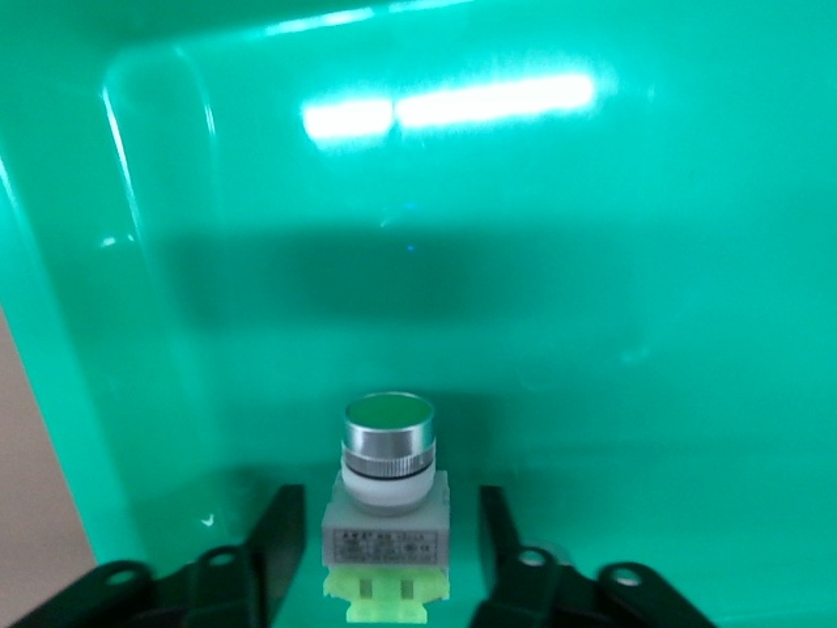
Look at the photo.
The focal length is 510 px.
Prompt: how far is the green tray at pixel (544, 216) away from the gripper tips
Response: approx 4.1 inches

